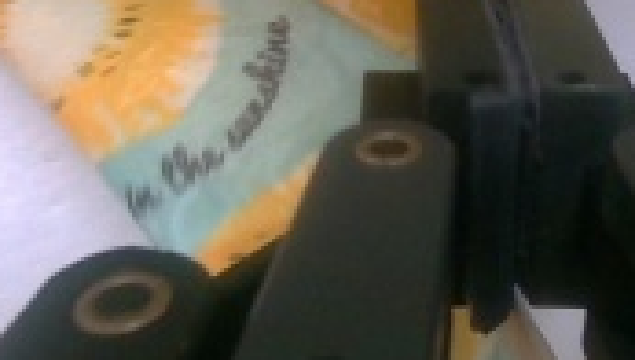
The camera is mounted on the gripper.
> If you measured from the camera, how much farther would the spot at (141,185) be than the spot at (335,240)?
roughly 5.7cm
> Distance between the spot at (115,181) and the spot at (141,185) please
roughly 0.4cm
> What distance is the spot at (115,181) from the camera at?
roughly 12.7cm
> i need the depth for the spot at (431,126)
roughly 8.8cm
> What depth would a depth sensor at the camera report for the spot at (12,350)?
roughly 6.2cm
